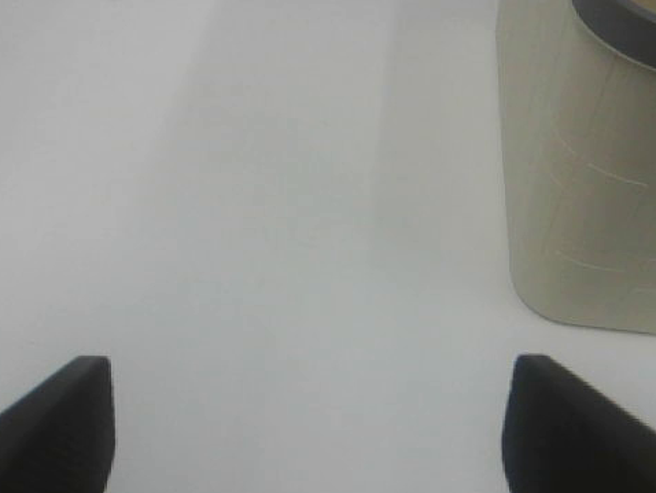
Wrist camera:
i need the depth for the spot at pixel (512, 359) Roughly 0.385 m.
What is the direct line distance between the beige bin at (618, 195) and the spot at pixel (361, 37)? Roughly 0.312 m.
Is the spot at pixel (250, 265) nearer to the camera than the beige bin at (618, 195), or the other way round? The beige bin at (618, 195).
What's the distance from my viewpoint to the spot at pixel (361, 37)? Roughly 0.562 m.
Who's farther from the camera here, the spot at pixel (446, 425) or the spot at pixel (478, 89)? The spot at pixel (478, 89).
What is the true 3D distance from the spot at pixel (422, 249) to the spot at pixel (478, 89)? Roughly 0.162 m.
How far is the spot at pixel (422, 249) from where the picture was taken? Roughly 0.431 m.
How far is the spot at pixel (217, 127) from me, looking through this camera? Roughly 0.495 m.
